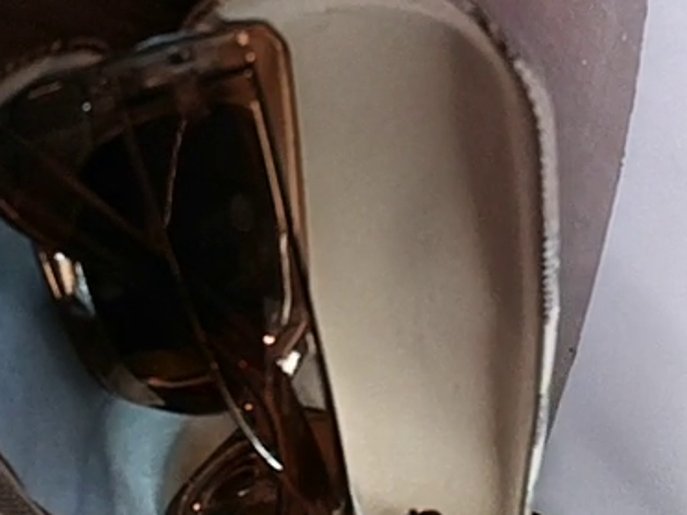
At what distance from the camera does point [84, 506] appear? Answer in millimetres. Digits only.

86

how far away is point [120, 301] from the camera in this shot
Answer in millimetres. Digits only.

79

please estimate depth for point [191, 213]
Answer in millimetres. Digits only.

74

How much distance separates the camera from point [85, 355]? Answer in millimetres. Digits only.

85

